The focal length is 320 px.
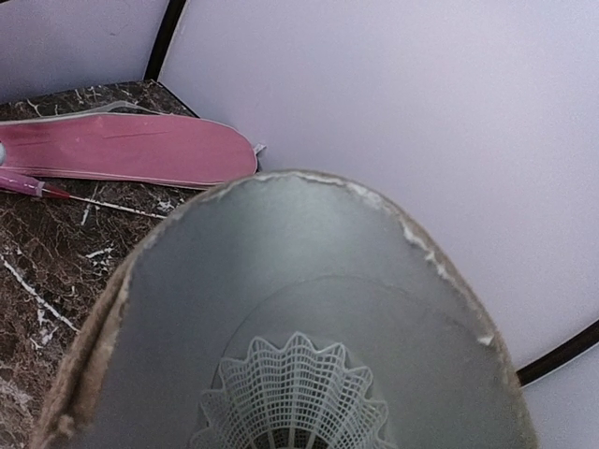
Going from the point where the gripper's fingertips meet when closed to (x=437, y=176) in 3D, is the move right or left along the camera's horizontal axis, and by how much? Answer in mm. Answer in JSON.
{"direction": "right", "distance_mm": 263}

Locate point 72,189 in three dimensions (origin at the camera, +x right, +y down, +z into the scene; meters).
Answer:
(-0.335, -0.055, 0.413)

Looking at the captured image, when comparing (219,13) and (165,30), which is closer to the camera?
(219,13)

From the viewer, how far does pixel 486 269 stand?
0.53 m

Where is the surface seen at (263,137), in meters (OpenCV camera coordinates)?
(-0.059, -0.191, 0.684)

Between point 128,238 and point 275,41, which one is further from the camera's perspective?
point 275,41

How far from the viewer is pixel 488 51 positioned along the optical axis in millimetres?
403

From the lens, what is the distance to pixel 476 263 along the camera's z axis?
0.54 meters

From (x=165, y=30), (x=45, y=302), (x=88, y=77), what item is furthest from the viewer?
(x=165, y=30)

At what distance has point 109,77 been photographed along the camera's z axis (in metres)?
0.68

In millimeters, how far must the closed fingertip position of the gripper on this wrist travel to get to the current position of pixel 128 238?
399

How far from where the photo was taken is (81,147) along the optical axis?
46.6 cm

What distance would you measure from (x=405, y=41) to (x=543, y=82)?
9.71 inches

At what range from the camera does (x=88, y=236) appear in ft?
1.25

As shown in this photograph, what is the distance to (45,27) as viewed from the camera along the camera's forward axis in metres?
0.43

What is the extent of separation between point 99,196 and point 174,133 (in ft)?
0.77

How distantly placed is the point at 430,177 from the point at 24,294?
0.64 m

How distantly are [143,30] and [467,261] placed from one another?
2.987 feet

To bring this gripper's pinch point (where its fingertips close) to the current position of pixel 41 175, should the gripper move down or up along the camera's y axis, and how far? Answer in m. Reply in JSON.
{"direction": "up", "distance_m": 0.128}

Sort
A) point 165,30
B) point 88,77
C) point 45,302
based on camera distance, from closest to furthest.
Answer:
point 45,302 < point 88,77 < point 165,30

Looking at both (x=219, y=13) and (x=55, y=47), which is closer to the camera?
(x=55, y=47)

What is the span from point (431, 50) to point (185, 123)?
0.51 m

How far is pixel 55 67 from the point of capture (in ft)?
1.71

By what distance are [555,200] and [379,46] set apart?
414 mm

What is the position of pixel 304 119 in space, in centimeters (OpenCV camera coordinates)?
(2.9, -21.2, 62.0)

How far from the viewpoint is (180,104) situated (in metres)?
0.72

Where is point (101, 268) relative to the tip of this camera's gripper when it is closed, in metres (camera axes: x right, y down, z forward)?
(-0.246, 0.005, 0.272)
